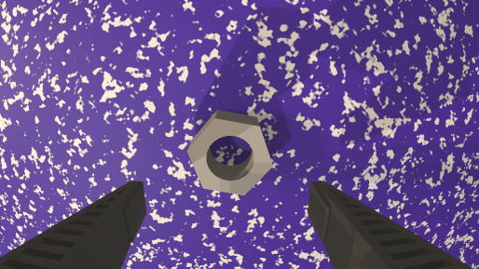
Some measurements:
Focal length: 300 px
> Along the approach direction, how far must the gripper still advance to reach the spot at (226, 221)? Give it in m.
Around 0.045 meters.
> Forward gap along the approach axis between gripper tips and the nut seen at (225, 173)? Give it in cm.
Around 3.1 centimeters.
